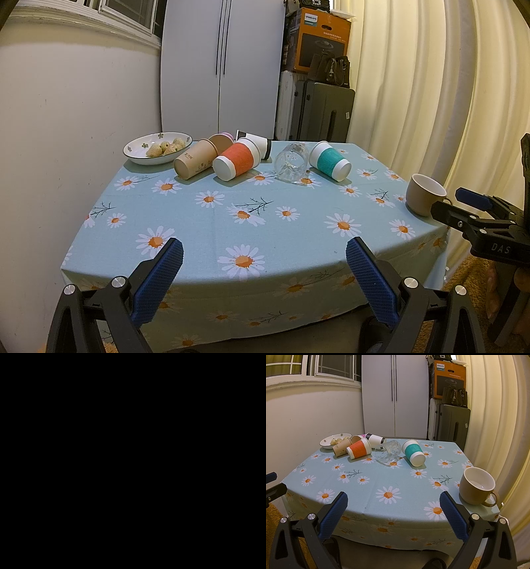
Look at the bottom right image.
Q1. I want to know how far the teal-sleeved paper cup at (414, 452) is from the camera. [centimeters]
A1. Depth: 39.4 cm.

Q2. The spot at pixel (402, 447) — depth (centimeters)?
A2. Approximately 45.3 cm.

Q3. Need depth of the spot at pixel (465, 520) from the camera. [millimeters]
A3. About 65 mm from the camera.

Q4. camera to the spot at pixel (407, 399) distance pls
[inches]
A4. That's 58.7 in.

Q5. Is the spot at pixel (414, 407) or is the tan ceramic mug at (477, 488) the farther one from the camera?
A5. The spot at pixel (414, 407) is deeper.

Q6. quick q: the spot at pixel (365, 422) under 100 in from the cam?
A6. yes

